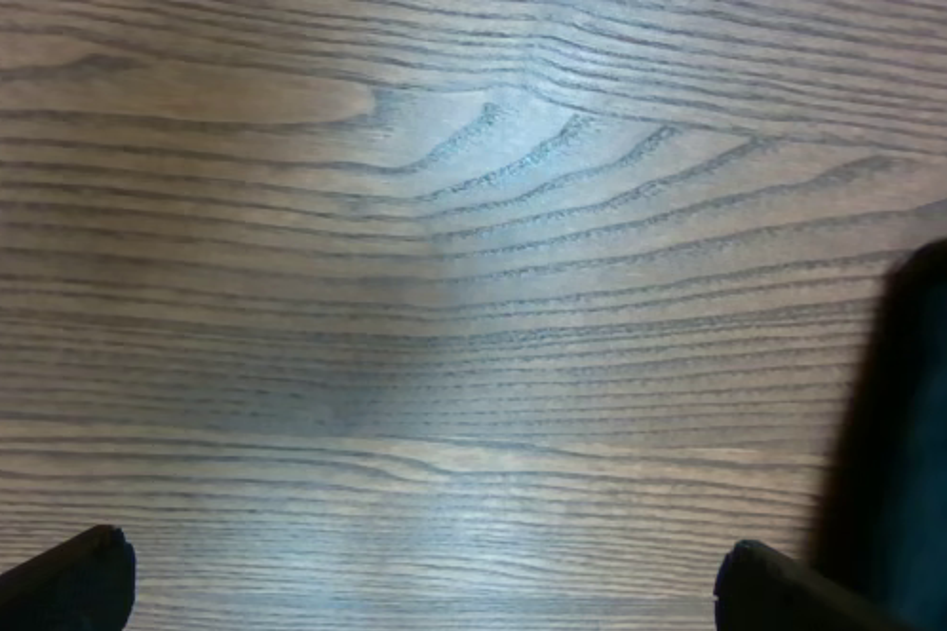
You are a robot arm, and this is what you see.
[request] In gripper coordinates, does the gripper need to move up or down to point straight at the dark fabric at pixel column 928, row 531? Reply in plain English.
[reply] In the end effector's frame, the vertical direction toward the dark fabric at pixel column 928, row 531 is down.
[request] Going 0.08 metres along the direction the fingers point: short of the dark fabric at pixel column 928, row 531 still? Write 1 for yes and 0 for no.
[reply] 1
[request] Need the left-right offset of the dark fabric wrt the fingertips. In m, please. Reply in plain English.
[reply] The left-right offset of the dark fabric with respect to the end effector is 0.193 metres to the right.
